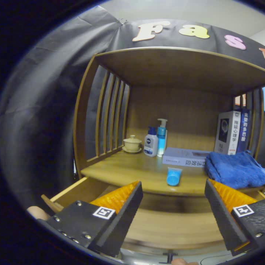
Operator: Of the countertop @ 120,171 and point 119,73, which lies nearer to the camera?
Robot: countertop @ 120,171
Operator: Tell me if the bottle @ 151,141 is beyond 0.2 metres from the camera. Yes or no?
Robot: Yes.
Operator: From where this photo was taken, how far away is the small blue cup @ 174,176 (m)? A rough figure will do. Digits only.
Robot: 0.25
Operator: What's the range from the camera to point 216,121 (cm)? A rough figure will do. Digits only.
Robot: 47
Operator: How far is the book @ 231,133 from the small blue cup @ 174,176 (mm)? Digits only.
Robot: 281
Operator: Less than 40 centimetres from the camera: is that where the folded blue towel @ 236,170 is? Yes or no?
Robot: Yes.
